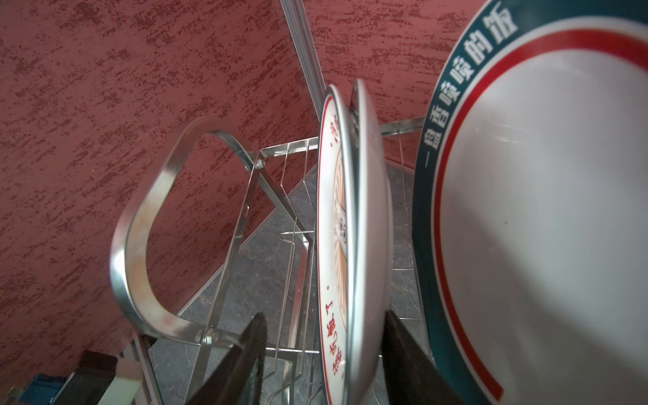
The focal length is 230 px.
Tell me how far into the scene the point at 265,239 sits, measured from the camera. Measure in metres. 0.606m
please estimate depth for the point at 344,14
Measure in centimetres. 44.3cm
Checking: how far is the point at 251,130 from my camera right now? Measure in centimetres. 55.5cm
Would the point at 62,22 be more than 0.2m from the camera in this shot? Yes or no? yes
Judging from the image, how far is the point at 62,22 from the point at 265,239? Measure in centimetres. 48.4cm
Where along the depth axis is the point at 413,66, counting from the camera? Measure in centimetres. 41.8cm
